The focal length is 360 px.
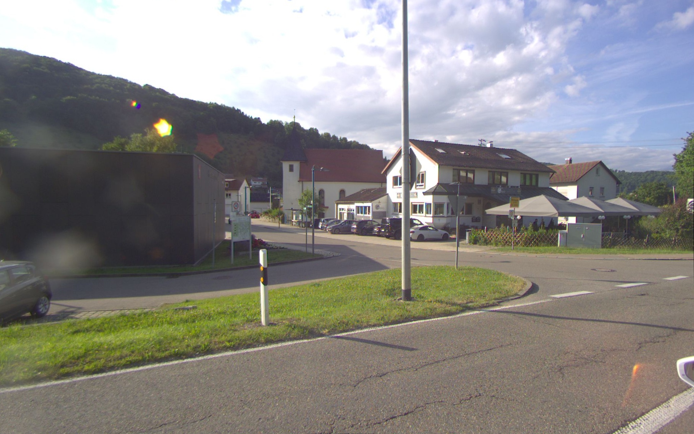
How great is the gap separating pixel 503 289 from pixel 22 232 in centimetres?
2136

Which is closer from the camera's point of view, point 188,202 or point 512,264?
point 512,264

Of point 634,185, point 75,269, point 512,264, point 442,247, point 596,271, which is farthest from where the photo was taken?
point 634,185

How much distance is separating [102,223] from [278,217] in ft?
139

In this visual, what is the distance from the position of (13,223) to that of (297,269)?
14.1 metres

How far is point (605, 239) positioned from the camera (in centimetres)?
2270

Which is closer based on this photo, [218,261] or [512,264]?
[512,264]

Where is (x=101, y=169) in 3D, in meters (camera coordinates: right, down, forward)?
(-12.31, -2.26, 17.94)

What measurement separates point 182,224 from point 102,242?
3.87 m

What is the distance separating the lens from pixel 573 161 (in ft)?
167

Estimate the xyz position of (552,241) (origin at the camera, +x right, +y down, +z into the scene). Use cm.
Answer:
(1392, 161, 2395)

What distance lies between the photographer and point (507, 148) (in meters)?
44.9

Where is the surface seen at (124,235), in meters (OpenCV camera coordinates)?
(-11.38, 0.91, 18.30)

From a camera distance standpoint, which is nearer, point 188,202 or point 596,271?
point 596,271

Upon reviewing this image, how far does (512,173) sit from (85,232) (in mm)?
38302

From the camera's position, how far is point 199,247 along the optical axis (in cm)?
2125

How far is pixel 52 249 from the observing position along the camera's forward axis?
17.6m

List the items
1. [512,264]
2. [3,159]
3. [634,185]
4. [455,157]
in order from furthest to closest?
[634,185], [455,157], [3,159], [512,264]

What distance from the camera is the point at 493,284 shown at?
835 cm

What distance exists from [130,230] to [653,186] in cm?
5140

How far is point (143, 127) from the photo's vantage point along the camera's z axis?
55.1 meters

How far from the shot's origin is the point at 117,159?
18.1 m

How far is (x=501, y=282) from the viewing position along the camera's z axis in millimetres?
8840
